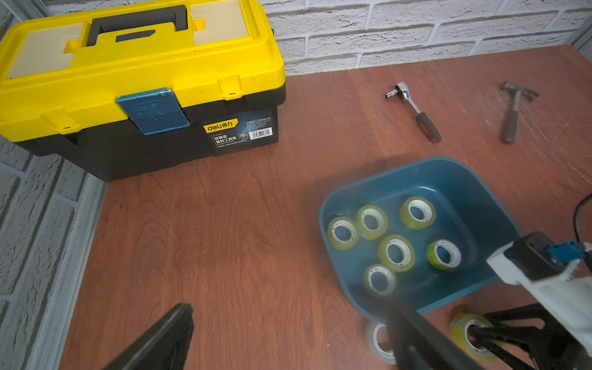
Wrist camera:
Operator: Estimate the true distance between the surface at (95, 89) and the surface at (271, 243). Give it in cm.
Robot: The distance is about 29.2 cm.
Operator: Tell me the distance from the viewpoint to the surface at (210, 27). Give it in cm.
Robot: Approximately 27.4 cm.
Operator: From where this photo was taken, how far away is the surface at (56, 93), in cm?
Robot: 23.9 cm or so.
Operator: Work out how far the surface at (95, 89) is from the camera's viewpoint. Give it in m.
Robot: Maybe 0.245 m.
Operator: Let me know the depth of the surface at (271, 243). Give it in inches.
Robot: It's about 13.2 in away.
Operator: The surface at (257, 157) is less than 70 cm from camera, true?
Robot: yes
